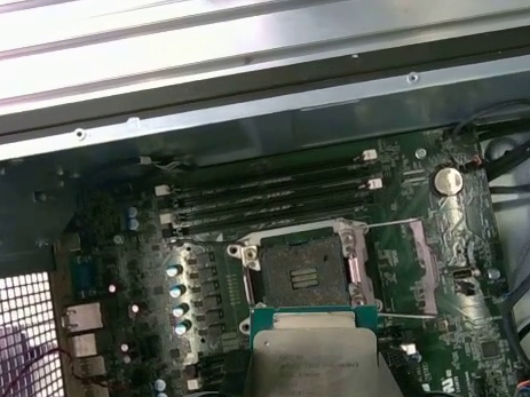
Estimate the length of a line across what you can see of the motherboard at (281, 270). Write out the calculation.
Real span ~ 30.8 cm
Edge pixels: (72, 269), (504, 273)
Span in the image = sqrt((504 - 72)**2 + (273 - 269)**2) = 432 px
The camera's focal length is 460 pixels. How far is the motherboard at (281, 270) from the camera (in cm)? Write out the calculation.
Depth = focal length * real span / span in the image = 460 * 30.8 / 432 = 32.8 cm
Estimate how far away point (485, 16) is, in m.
0.354
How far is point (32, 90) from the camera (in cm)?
36.4
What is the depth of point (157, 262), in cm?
32.9
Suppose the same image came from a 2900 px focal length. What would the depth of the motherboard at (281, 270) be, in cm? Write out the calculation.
Depth = focal length * real span / span in the image = 2900 * 30.8 / 432 = 206.8 cm
